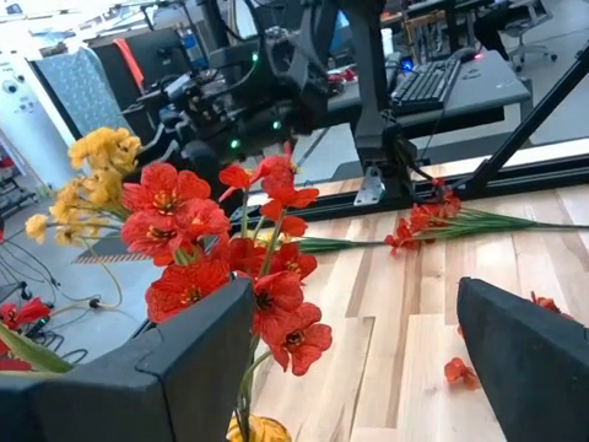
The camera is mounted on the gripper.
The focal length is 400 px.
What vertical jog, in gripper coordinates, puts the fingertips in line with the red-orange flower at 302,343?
You'd move 2.0 inches down.
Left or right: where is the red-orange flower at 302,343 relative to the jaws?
The red-orange flower at 302,343? left.
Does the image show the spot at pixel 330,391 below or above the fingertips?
In the image, the spot at pixel 330,391 is below the fingertips.
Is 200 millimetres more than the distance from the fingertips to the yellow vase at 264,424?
no
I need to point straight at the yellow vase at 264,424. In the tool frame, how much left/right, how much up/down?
It's 2.3 inches left and 8.6 inches down.
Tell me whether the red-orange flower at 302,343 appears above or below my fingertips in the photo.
In the photo, the red-orange flower at 302,343 is below the fingertips.
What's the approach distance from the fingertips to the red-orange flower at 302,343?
1.9 inches ahead.
